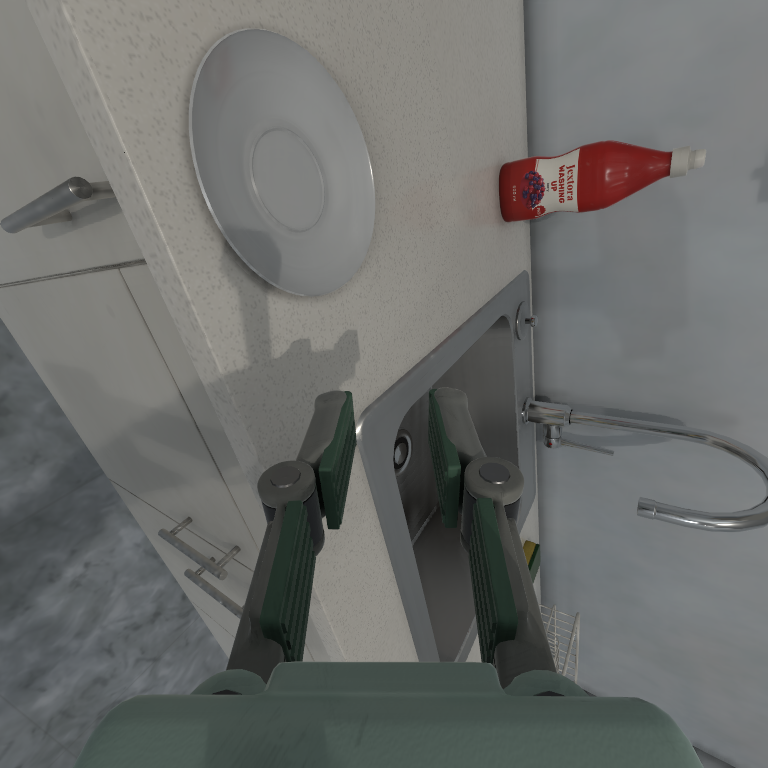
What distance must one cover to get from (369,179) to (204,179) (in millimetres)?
137

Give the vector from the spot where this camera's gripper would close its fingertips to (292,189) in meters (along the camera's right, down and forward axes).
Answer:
(-0.062, -0.146, 0.114)

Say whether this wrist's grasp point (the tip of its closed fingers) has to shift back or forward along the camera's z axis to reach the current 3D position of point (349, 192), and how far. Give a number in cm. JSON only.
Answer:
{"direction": "forward", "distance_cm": 14.9}

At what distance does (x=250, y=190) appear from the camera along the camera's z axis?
225mm

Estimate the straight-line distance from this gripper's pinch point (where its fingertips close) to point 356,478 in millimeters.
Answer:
222

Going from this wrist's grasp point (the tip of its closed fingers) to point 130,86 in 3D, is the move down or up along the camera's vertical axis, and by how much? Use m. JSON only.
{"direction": "up", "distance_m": 0.156}

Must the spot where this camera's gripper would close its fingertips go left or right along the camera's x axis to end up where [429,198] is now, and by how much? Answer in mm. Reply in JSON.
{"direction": "right", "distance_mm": 44}

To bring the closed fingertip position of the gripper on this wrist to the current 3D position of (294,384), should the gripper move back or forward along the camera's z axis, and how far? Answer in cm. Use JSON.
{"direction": "forward", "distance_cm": 14.0}

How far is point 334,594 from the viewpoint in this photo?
338 millimetres

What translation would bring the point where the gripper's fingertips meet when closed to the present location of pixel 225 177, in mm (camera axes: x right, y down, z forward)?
(-88, -131, 72)

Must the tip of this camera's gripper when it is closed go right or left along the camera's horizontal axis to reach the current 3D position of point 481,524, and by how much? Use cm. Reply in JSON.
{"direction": "right", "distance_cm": 1.9}

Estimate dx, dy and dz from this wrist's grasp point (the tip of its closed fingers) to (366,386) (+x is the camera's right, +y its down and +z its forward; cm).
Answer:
(-1.8, -1.7, 20.8)

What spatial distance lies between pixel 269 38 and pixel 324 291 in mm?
139

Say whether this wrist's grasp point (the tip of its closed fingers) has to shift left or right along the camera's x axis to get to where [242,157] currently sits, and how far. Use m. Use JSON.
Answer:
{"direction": "left", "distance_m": 0.083}

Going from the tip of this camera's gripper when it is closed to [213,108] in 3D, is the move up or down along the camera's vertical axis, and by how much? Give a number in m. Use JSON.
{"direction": "up", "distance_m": 0.159}

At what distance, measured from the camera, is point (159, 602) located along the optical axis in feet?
3.71

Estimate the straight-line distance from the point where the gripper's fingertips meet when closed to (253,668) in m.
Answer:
0.08

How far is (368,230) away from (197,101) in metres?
0.14

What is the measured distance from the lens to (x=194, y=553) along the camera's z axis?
1.733ft

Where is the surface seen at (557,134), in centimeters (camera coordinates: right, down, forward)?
(26.5, -38.1, 58.5)
